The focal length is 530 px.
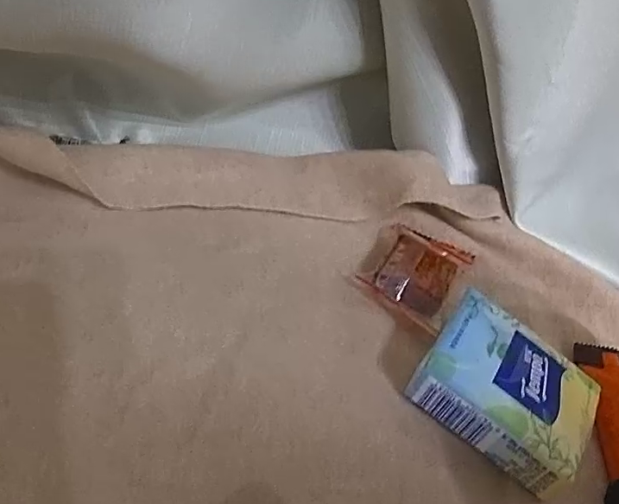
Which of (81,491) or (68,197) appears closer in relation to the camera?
(81,491)

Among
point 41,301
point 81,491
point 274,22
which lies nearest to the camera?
point 81,491

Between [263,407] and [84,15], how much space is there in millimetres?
166

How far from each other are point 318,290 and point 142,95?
0.127 metres

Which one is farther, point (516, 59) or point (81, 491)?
point (516, 59)

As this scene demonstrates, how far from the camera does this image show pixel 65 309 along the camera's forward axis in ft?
0.549

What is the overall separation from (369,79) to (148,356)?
15.8 centimetres

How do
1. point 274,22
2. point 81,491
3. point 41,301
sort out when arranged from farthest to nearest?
point 274,22 → point 41,301 → point 81,491

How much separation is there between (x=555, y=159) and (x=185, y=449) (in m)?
0.251

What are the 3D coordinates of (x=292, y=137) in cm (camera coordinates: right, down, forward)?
(-0.6, -5.6, 25.6)

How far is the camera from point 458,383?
0.170 m

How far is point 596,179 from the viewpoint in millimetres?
295

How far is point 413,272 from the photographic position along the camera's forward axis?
8.50 inches

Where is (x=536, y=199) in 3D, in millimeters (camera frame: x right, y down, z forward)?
(128, -36, 280)

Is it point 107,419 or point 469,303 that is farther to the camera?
point 469,303

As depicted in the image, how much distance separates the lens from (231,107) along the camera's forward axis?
24.6cm

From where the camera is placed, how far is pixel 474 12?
0.200m

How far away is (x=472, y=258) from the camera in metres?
0.232

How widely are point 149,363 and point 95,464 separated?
0.125ft

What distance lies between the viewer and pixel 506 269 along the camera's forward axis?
9.25 inches

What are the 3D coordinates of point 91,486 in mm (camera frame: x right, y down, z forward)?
(-60, 64, 128)

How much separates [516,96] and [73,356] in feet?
0.753

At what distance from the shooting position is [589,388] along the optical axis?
0.613ft
